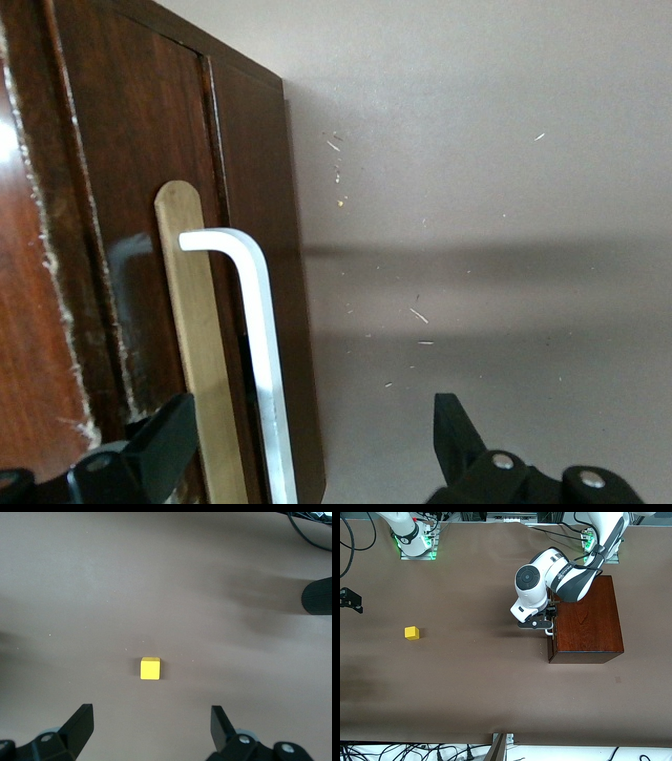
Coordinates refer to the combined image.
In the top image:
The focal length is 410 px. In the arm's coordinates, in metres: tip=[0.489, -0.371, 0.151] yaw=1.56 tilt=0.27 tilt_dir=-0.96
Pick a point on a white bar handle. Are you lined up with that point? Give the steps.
White bar handle: at (263, 347)
Where the gripper would land: (370, 288)
Offset right in the image ~ -0.022 m
Offset up in the image ~ 0.024 m (measured parallel to the ground, though from here the point appears below the landing spot)
Image right, in the arm's axes = (cos(yaw), sin(yaw)) = (cos(1.56), sin(1.56)) = (0.011, 1.000)
Image up, in the arm's axes = (-sin(yaw), cos(yaw)) = (-1.000, 0.011)
Move = offset right * image right + offset up * image up = -0.022 * (0.011, 1.000) + 0.024 * (-1.000, 0.011) = (-0.024, -0.022) m
Goal = tip + move = (0.489, -0.371) + (-0.024, -0.022) = (0.465, -0.393) m
Distance to move = sqrt((-0.024)**2 + (-0.022)**2) = 0.033 m
Lined up (within 0.02 m)? 0.033 >= 0.02, so no
